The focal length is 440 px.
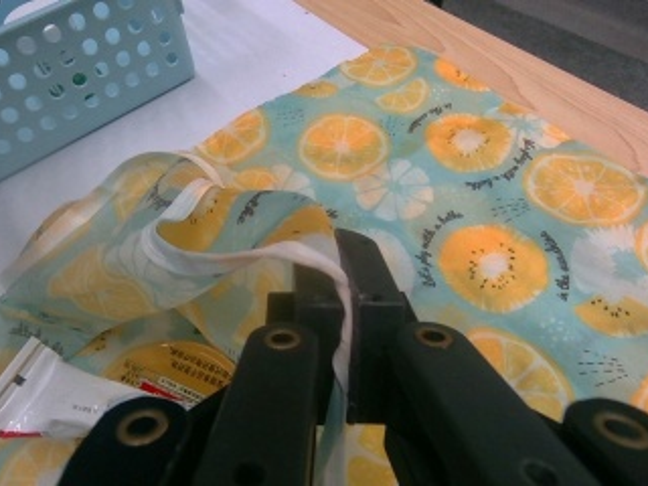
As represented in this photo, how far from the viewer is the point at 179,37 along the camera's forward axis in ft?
0.913

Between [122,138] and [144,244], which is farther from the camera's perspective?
[122,138]

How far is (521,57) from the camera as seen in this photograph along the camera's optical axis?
12.90 inches

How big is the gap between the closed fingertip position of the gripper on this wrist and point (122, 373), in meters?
0.110

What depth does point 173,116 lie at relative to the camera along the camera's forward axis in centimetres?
28.8

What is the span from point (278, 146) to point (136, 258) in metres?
0.130

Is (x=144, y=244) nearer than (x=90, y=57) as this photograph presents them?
Yes

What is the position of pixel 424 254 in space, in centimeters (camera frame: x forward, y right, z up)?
(21.7, 4.8, -0.5)

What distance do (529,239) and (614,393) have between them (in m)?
0.072

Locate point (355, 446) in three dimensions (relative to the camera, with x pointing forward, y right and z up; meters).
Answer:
(0.169, 0.012, -0.078)

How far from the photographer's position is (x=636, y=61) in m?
1.229

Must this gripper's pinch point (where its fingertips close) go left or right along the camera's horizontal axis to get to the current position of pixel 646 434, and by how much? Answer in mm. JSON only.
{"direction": "right", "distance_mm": 40}

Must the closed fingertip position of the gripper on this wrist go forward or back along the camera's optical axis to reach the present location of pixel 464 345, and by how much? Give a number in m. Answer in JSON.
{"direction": "back", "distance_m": 0.040}

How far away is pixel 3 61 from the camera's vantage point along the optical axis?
0.219m

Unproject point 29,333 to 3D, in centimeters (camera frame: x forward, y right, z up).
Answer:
(18.3, -12.9, -4.0)

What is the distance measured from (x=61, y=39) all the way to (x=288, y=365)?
0.253 metres

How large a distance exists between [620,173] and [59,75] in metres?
0.307

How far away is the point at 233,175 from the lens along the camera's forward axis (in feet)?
0.826

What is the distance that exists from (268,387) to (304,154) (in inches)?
8.21

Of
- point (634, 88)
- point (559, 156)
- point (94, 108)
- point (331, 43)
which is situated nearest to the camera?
point (559, 156)

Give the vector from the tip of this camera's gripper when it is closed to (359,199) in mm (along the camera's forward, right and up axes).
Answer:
(125, 18, 30)

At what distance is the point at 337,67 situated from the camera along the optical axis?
294 millimetres

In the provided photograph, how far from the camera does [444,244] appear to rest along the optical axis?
218 mm

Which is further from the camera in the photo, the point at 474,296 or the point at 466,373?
the point at 474,296

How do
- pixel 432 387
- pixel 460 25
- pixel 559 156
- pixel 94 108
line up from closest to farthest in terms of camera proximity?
pixel 432 387, pixel 559 156, pixel 94 108, pixel 460 25

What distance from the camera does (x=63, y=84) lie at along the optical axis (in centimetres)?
24.8

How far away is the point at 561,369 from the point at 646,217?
3.44 inches
